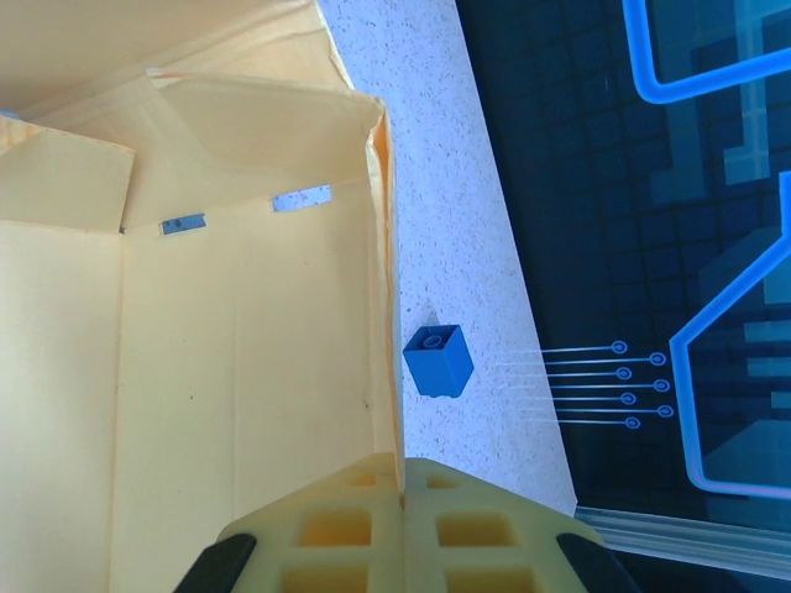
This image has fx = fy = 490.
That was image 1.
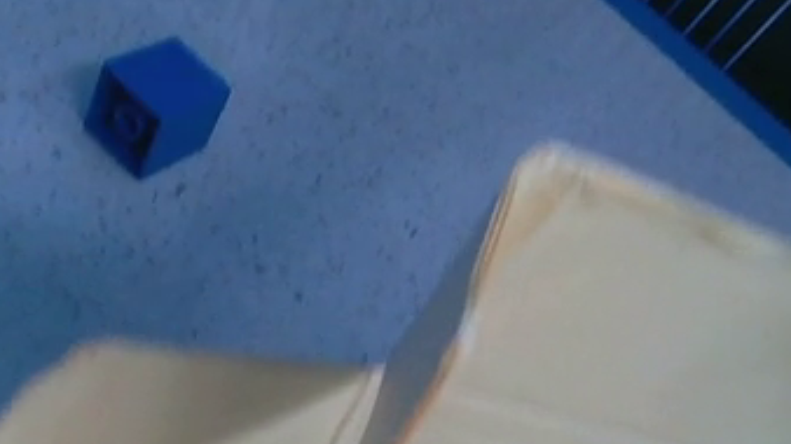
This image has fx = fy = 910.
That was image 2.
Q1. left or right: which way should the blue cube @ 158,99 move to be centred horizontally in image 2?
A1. Right.

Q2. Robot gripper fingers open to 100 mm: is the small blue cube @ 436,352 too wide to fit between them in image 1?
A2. No.

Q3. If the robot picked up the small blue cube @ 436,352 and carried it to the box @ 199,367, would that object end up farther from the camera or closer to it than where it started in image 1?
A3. Closer.

